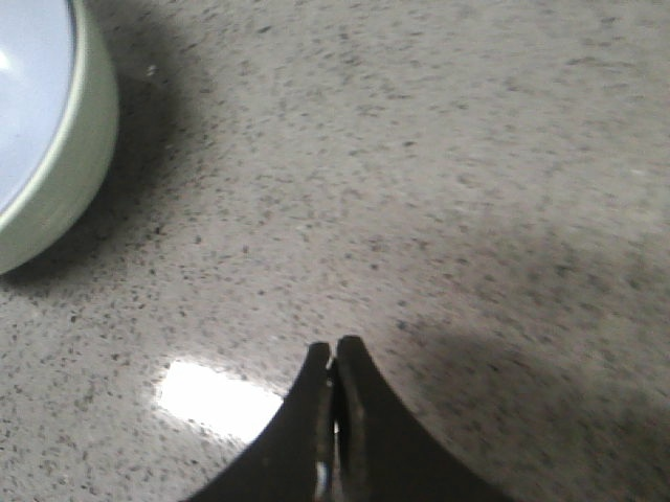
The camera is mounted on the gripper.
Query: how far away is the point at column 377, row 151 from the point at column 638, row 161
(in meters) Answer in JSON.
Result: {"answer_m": 0.091}
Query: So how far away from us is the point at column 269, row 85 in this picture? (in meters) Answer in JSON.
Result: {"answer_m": 0.212}
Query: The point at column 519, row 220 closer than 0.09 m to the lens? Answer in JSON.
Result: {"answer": false}
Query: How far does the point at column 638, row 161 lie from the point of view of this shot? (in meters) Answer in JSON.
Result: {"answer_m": 0.180}
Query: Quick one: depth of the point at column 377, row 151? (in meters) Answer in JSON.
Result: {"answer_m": 0.198}
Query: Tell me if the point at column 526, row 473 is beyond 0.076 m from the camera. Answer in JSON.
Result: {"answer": true}
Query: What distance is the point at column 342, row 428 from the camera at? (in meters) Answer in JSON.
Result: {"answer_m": 0.091}
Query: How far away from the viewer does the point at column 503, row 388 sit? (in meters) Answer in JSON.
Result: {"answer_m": 0.171}
